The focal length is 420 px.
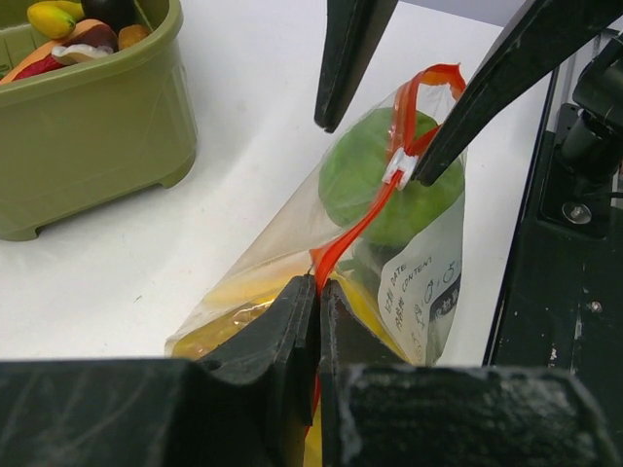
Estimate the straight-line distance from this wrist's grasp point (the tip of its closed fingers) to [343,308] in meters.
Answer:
0.038

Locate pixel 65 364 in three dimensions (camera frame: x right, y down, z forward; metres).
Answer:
(-0.020, 0.011, 0.035)

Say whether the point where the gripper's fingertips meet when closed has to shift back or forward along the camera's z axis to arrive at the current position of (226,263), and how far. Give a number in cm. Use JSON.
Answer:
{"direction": "forward", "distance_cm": 25.9}

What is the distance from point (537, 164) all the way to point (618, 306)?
180mm

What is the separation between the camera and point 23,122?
316 millimetres

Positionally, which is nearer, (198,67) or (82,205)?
(82,205)

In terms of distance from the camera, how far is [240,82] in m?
0.556

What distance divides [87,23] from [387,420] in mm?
633

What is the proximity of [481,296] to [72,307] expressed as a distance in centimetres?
37.3

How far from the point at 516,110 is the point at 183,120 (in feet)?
1.335

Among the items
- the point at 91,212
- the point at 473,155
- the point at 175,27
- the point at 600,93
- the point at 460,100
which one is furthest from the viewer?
the point at 473,155

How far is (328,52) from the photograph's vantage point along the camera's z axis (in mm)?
141

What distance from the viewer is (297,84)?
555 millimetres

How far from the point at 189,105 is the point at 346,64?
32.0 centimetres

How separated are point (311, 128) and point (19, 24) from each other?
1.394 ft

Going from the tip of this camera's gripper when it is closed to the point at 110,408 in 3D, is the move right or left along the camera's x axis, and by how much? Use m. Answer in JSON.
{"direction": "left", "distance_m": 0.018}

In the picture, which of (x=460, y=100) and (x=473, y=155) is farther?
(x=473, y=155)

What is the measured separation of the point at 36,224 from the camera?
15.87 inches

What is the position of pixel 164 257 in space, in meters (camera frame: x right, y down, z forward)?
(-0.141, 0.023, 0.413)

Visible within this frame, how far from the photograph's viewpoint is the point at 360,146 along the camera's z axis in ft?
0.641

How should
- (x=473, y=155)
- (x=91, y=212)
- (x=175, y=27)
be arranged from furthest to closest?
(x=473, y=155) → (x=91, y=212) → (x=175, y=27)

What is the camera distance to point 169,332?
0.371m

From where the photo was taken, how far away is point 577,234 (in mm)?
416

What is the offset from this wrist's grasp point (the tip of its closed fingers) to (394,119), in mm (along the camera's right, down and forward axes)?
(35, -70, 42)

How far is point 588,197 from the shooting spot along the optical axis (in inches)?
17.16

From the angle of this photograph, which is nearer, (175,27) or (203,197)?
(175,27)

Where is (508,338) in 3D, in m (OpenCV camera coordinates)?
(0.174, 0.093, 0.362)
